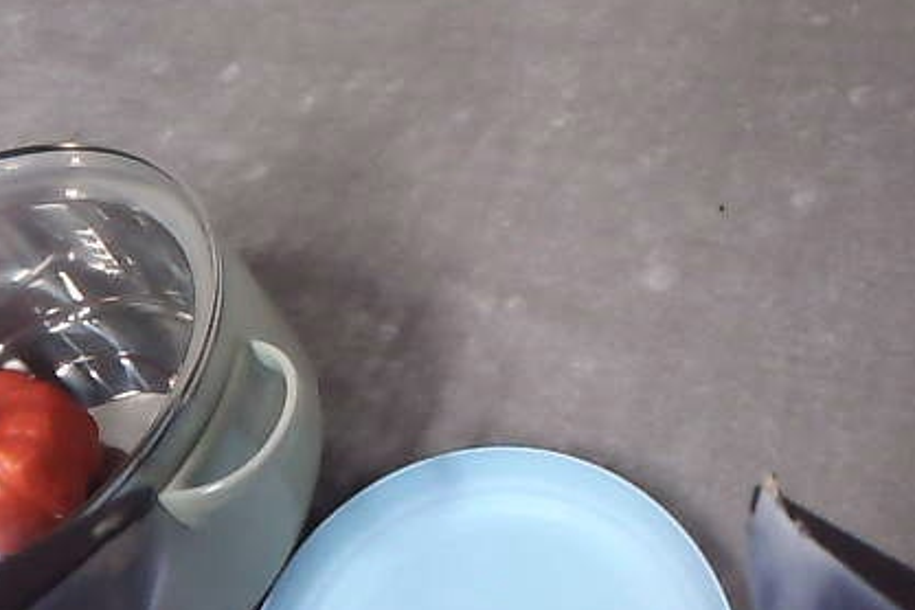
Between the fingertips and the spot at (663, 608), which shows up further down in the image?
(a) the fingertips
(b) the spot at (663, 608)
(b)
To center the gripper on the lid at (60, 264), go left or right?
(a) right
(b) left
(b)
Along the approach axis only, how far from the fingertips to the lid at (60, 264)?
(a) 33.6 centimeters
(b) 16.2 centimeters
(a)
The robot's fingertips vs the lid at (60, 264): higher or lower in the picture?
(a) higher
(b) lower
(b)
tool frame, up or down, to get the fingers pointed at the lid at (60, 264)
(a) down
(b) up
(a)
